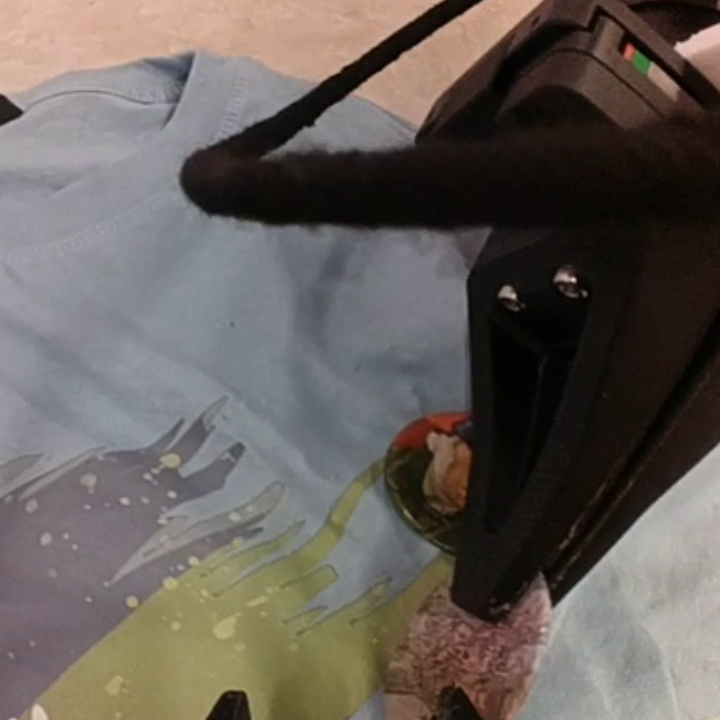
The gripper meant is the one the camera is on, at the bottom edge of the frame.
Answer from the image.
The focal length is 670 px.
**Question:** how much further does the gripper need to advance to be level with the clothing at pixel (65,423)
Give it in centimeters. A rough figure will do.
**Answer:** 8 centimeters along the approach axis.

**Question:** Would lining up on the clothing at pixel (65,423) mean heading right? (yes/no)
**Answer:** no

